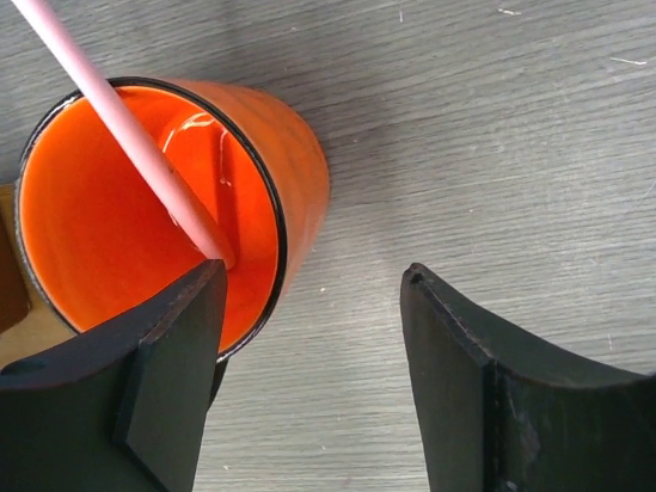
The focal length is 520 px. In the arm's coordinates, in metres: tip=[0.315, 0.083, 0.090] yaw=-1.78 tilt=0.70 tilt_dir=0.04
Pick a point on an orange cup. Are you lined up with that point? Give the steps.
Orange cup: at (105, 250)
Where the gripper would land if lowered straight down: (349, 218)
Gap right in the image ≈ -0.078 m
Gap up in the image ≈ -0.002 m
Image right, in the arm's axes = (cos(yaw), sin(yaw)) = (cos(-1.78), sin(-1.78)) = (-0.208, -0.978)
Image up, in the arm's axes = (-sin(yaw), cos(yaw)) = (0.978, -0.208)
Move = gap right · image right + gap up · image up = -0.078 · (-0.208, -0.978) + (-0.002) · (0.978, -0.208) = (0.014, 0.077) m
Target = tip + move = (0.315, 0.083) + (0.014, 0.077) = (0.329, 0.160) m
Length of the move = √(0.014² + 0.077²) = 0.078 m
Lined up (within 0.02 m)? 0.078 ≥ 0.02, so no
